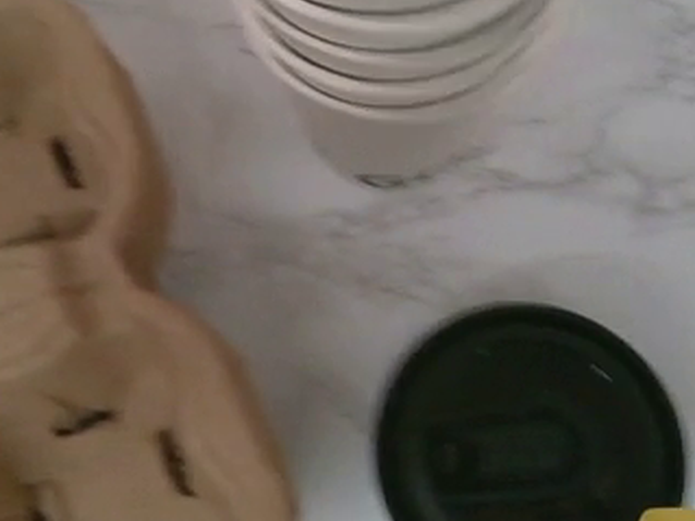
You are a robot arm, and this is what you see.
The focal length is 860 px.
Where along the depth axis is the carrier at pixel (35,356), counting from the camera in cm? Digits only.
Answer: 23.8
Distance between point (277,504) and point (656,369) please
[cm] Digits only.
Answer: 15.5
Point (277,515) is how far from the camera in cm? Digits only.
Answer: 22.7
When you look at this picture and think about how far things are from the camera, which would you say is nearer, point (192,301) or point (277,504)?
Answer: point (277,504)
distance from camera to point (656,369) in cm? Digits only.
Answer: 31.4
What depth does the camera see point (271,264) at in cm? Digits only.
Answer: 32.4
Checking: how far is point (236,432) from my camera right now in cm? Digits only.
Answer: 23.1
How far does point (388,232) lie from the point of view of this shot in cm? Digits only.
Answer: 32.6
